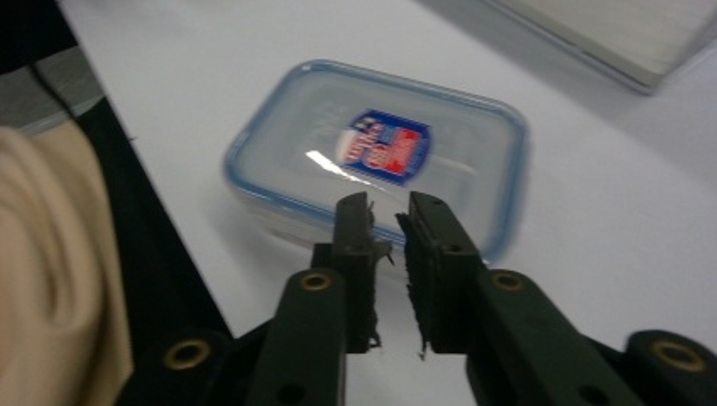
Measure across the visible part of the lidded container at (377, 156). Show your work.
Real size ≈ 12.4 cm
Opposite edges: (241, 134), (514, 200)
Apparent size = √((514 - 241)² + (200 - 134)²) = 281 px
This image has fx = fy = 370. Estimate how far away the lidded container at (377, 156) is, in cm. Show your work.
Distance = focal length · real size / apparent size = 370 · 12.4 / 281 = 16.3 cm
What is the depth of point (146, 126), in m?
0.243
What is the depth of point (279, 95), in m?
0.182
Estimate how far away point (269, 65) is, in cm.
27.6
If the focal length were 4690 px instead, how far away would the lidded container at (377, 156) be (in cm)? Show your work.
Distance = focal length · real size / apparent size = 4690 · 12.4 / 281 = 207.0 cm
